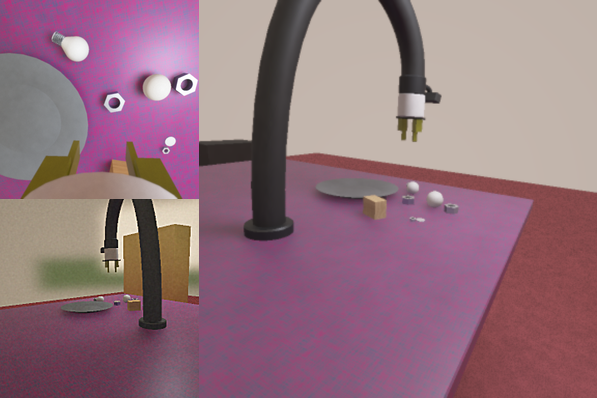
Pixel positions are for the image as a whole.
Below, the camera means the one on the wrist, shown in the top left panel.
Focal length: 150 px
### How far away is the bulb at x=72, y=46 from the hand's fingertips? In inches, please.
6.3 inches

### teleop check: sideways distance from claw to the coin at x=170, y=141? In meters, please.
0.131 meters right

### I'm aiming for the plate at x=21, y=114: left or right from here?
left

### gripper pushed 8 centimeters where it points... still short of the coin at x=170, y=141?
yes

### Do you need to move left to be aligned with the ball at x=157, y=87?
no

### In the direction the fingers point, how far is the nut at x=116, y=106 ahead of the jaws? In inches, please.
6.2 inches

